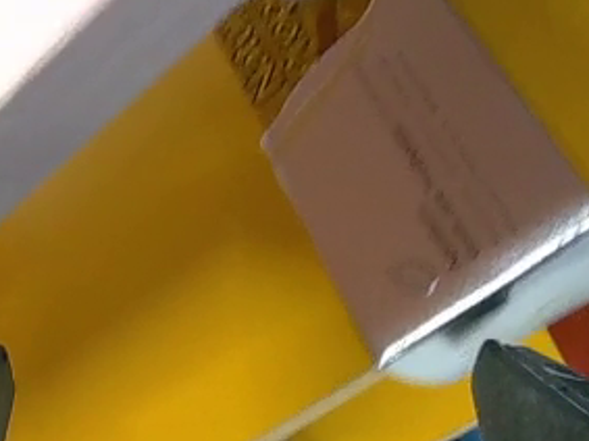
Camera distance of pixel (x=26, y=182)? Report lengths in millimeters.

85 mm.

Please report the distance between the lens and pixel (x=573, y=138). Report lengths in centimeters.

17.9 cm.

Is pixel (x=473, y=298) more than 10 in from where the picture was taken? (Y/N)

N.

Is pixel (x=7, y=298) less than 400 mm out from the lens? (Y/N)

Y.

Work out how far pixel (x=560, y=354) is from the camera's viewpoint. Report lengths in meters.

0.259 m.

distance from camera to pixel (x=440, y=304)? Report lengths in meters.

0.143 m.

